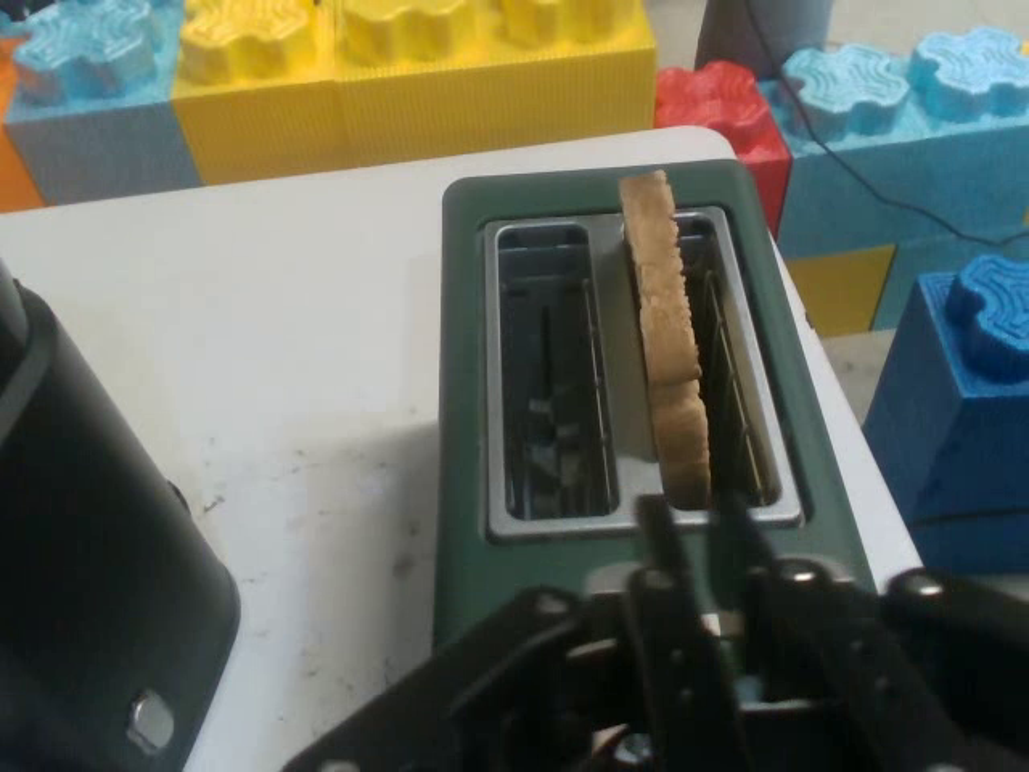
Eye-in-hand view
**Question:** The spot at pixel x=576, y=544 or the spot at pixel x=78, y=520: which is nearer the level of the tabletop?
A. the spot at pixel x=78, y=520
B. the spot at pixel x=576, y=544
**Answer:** A.

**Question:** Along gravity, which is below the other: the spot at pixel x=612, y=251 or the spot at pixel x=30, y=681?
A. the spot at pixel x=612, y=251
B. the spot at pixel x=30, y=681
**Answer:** B.

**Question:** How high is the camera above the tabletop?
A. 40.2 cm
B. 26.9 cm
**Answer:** A.

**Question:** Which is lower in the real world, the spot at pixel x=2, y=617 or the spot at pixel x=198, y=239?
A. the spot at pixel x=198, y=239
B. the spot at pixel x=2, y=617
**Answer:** A.

